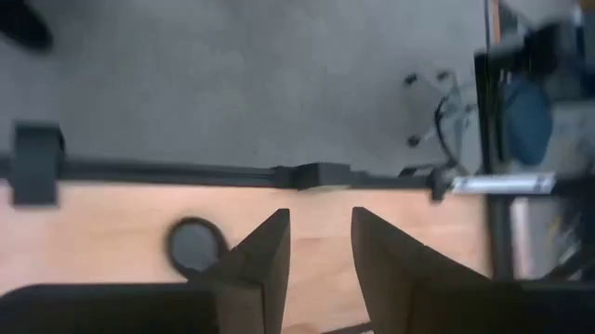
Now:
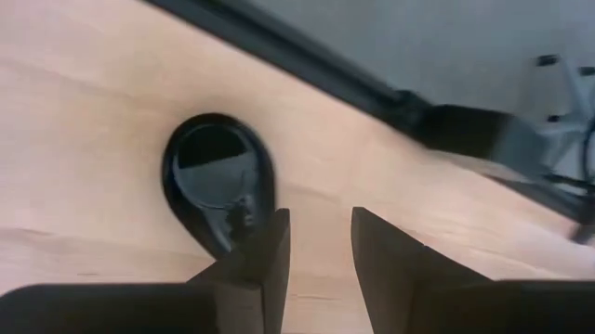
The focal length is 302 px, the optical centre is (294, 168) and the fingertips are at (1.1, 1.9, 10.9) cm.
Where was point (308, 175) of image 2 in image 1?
[242, 231]
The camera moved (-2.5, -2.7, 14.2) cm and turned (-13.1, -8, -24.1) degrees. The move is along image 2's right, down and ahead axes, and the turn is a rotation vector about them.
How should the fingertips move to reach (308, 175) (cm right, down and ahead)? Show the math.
Same point in image 1: (242, 231)
Lens distortion: small
With the camera's turn undone = (242, 231) rotated by (13.1, 8, 24.1) degrees = (278, 145)
Shift in x = 278 - 308 = -30 px
Pixels from centre = 278 - 294 = -16 px
Depth = (focal length * move right - pixels from centre * move ahead) / shift = (302 * (-2.5) - (-16) * 14.2) / (-30) = (-755 - (-227.2)) / (-30) = -527.8 / (-30) = 17.6 cm
Right of the camera = (x - centre x) * depth / focal length = (308 - 294) * 17.6 / 302 = 0.8 cm
Down from the camera = (y - centre y) * depth / focal length = (175 - 168) * 17.6 / 302 = 0.4 cm
From the fingertips = (right, down, depth) - fingertips = (0.8, 0.4, 17.6) - (1.1, 1.9, 10.9) = (-0.3, -1.5, 6.7) cm
Between the fingers? no
